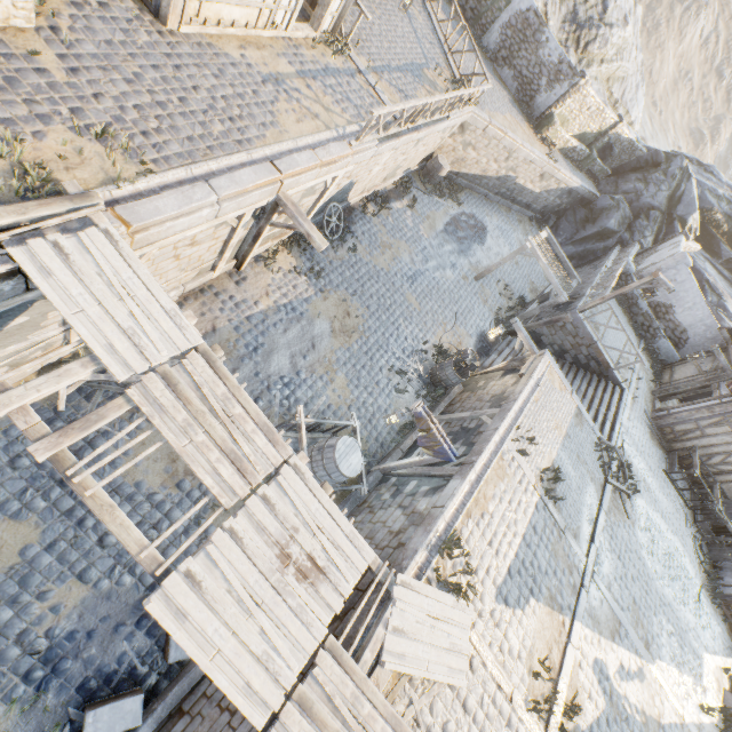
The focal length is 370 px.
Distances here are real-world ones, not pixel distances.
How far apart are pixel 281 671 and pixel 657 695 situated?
10790mm

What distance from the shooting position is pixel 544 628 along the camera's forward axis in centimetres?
778

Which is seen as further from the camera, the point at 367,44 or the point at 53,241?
the point at 367,44

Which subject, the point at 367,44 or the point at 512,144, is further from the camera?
the point at 512,144

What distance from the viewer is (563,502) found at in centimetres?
992

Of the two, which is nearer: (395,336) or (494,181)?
(395,336)

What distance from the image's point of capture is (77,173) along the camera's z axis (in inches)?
211

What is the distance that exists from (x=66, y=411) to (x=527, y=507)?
33.2ft

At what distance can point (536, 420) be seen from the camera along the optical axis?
10617 millimetres

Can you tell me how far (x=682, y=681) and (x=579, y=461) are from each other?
6411 mm

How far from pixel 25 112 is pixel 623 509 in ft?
55.4

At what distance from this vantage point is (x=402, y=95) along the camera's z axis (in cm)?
1286

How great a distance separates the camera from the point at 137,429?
24.7ft

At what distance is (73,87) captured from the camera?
19.0 feet

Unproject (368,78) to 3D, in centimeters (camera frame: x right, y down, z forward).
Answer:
(9, -920, 1170)

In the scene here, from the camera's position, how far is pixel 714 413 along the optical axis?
48.1 ft

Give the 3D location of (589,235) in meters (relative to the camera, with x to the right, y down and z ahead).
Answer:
(15.49, -9.07, 25.36)

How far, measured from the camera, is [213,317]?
934cm

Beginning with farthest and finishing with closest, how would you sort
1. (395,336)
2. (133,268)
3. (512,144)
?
1. (512,144)
2. (395,336)
3. (133,268)

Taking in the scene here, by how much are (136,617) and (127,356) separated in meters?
5.06

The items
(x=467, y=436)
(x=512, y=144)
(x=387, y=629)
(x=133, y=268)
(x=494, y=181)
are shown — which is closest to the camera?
(x=133, y=268)

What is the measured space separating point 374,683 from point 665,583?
1174 centimetres

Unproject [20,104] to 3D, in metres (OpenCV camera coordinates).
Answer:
(-4.93, -3.73, 5.22)
